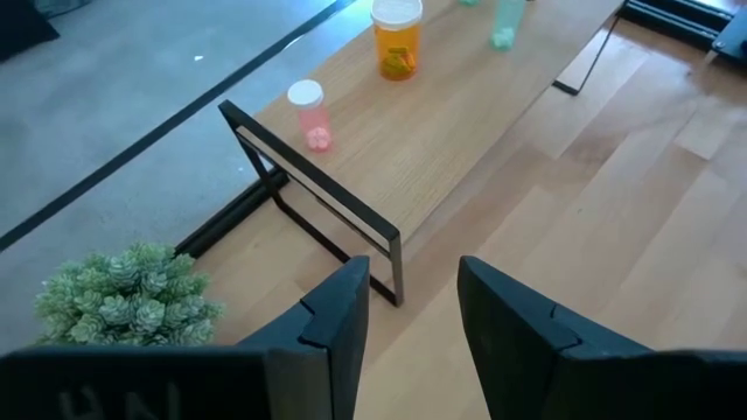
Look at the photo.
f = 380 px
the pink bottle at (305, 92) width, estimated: 2 cm.
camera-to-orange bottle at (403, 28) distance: 32 cm.
